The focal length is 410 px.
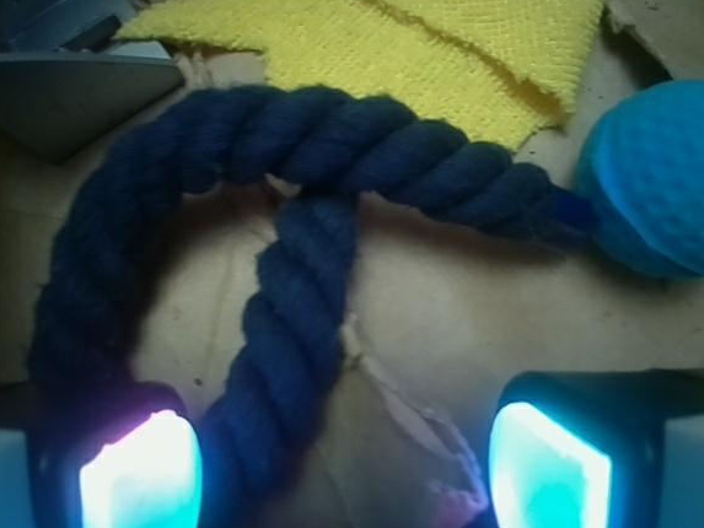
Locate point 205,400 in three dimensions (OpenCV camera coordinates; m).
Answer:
(-0.034, 0.032, 0.091)

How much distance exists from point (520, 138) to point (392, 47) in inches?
1.68

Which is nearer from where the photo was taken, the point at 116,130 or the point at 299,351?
the point at 299,351

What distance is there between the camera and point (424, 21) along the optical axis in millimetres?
109

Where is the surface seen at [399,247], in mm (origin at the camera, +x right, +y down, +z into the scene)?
(12, -4, 102)

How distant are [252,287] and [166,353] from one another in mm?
26

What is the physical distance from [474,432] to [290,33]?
0.115 meters

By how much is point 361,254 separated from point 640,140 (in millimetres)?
63

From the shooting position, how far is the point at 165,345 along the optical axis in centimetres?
9.4

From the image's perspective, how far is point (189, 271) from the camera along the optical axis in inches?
3.86

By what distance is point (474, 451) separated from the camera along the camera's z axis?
0.092 metres

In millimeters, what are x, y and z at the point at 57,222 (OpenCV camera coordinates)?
(-79, -11, 101)

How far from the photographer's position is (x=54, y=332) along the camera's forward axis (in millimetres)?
77

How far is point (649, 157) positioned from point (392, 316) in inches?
2.42

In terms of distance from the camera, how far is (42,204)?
0.334ft

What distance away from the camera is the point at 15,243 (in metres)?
0.100

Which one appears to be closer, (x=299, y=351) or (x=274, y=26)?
(x=299, y=351)

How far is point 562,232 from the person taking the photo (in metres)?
0.086

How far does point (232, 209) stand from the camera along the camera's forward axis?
100mm

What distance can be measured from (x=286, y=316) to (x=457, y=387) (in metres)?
0.046

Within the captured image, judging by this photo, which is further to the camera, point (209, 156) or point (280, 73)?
point (280, 73)
